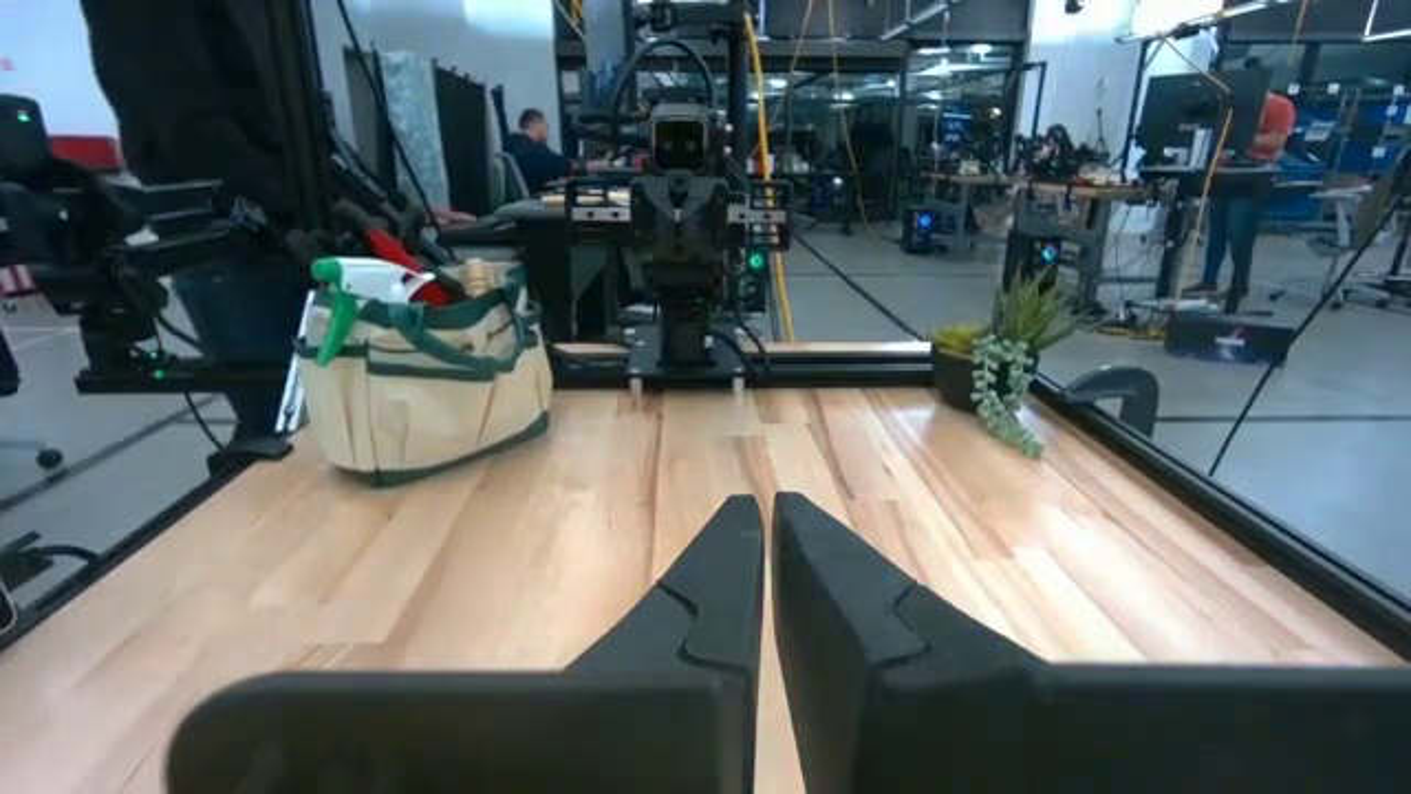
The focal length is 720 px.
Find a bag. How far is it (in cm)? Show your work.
Location: (428, 395)
Edge pixels: (307, 400), (544, 349)
Size in the image = √((544 − 307)² + (400 − 349)²) = 242 px
Actual size ≈ 18.0 cm
Distance from the camera = focal length × actual size ÷ size in the image = 720 × 18.0 ÷ 242 = 53.6 cm
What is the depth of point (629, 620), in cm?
6.6
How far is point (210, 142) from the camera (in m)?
0.77
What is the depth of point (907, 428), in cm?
65.8
